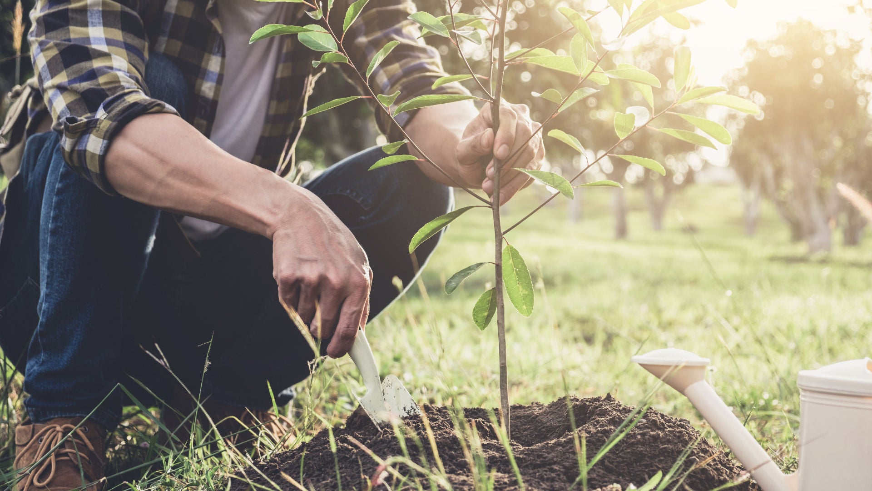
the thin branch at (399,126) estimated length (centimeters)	26.9
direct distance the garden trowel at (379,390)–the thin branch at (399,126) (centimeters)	31.0
